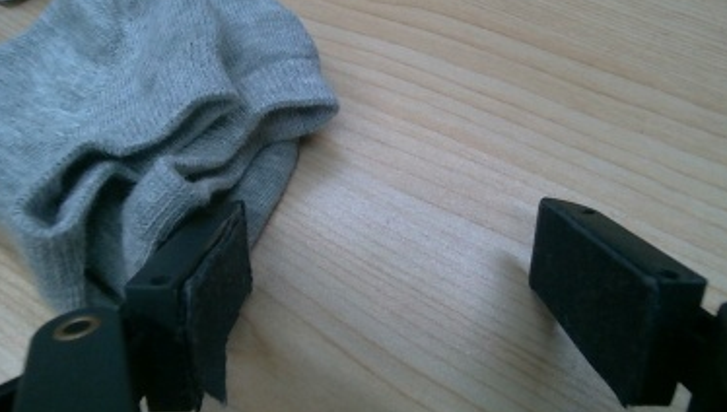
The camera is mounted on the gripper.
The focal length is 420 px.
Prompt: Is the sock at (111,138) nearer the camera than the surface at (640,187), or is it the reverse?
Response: The sock at (111,138).

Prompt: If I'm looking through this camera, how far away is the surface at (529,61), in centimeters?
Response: 14.2 cm.

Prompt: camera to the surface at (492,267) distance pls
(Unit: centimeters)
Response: 10.7 cm.

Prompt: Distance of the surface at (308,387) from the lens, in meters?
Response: 0.093 m.

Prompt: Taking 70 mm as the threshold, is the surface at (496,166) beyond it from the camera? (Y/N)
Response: Y.

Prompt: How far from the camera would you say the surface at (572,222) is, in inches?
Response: 3.0 in.

